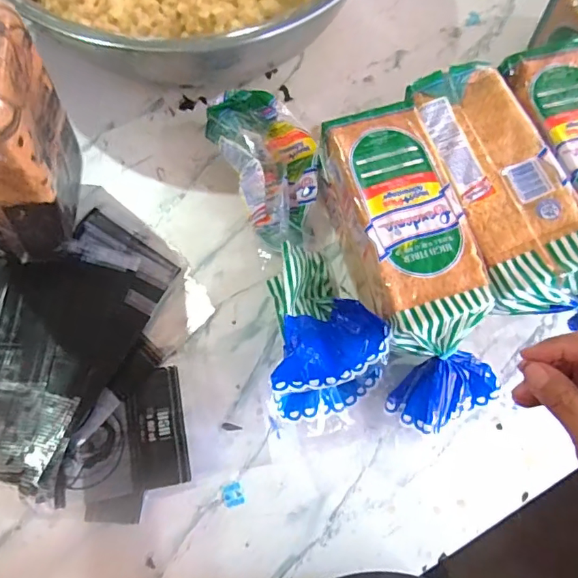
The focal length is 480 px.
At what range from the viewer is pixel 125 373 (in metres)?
0.552

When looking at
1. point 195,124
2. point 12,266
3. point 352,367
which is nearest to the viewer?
point 352,367

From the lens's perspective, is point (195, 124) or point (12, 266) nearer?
point (12, 266)

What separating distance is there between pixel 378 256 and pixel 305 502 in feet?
0.896

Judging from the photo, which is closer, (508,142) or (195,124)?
(508,142)

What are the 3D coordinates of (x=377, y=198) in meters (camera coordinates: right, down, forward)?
(0.093, -0.095, 0.509)

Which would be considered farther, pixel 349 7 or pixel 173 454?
pixel 349 7

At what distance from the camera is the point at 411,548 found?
0.507 m

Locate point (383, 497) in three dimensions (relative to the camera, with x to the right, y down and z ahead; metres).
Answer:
(0.102, 0.226, 0.523)

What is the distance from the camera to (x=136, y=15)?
597mm

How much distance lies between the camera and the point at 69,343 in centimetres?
55.2

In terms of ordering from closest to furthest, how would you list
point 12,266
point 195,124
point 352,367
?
point 352,367
point 12,266
point 195,124

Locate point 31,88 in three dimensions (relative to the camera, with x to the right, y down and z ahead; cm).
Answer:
(-21.9, -17.0, 41.2)

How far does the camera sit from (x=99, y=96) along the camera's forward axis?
2.170 feet

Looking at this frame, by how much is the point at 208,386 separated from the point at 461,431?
0.947 ft

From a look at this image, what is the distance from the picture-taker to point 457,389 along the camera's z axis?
20.75 inches

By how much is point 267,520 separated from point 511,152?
1.572ft

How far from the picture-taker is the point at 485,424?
1.791ft

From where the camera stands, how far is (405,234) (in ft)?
1.657

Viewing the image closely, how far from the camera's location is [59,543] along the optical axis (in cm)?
50.7

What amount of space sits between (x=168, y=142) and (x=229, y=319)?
0.859ft

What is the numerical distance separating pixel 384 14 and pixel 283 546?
72.7 cm

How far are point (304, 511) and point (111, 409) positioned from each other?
0.783 feet
